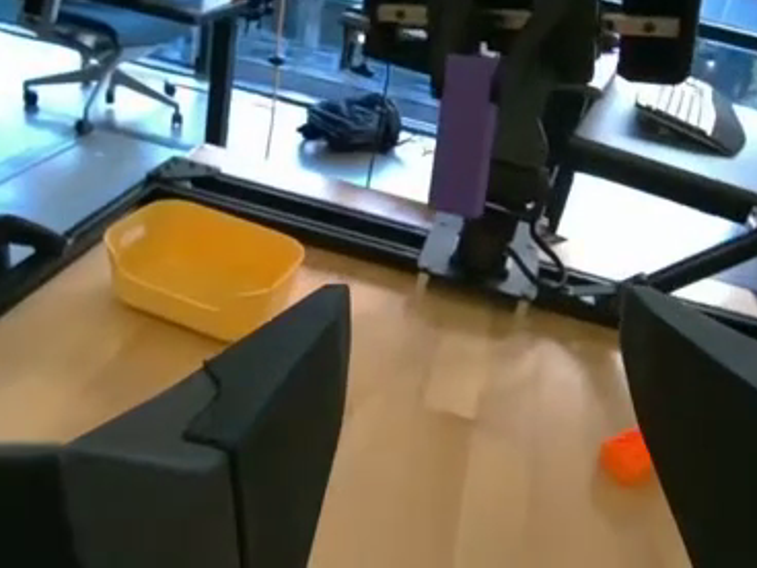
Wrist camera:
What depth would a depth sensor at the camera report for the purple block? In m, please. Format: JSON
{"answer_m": 0.395}

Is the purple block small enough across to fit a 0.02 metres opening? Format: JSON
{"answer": false}

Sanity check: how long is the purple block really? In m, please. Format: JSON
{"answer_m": 0.093}

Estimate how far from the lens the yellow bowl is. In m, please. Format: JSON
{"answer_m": 0.630}

